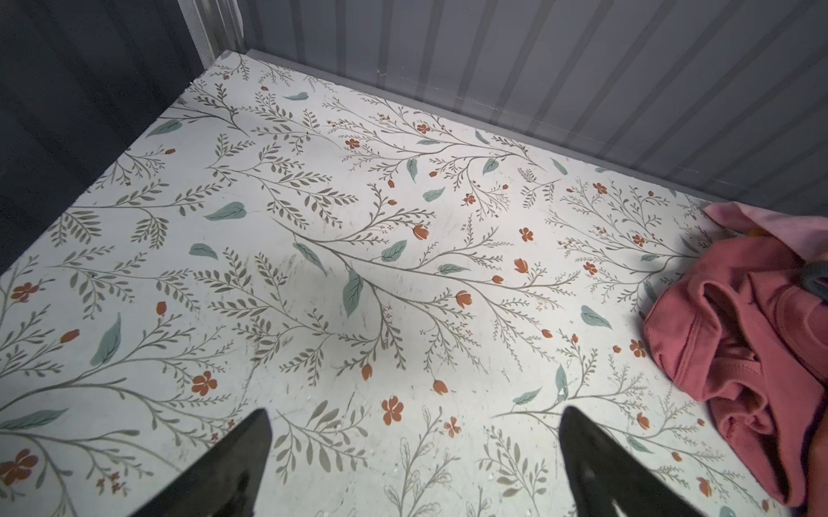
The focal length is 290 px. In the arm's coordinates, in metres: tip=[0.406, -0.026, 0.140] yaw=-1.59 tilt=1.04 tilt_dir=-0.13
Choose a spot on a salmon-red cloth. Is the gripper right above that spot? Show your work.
Salmon-red cloth: pixel (734, 325)
Spot straight below the gripper: (378, 442)
Offset right in the image ≈ 0.328 m
Offset up in the image ≈ 0.085 m
Image right, in the arm's axes = (cos(yaw), sin(yaw)) = (cos(-1.59), sin(-1.59)) = (-0.019, -1.000)
Image up, in the arm's axes = (-sin(yaw), cos(yaw)) = (1.000, -0.019)
Move = offset right × image right + offset up × image up = 0.328 × (-0.019, -1.000) + 0.085 × (1.000, -0.019) = (0.079, -0.330) m
Target = tip + move = (0.406, -0.026) + (0.079, -0.330) = (0.485, -0.356) m
Distance to move = √(0.079² + (-0.330)²) = 0.339 m
Lined up (within 0.02 m)? 0.339 ≥ 0.02, so no
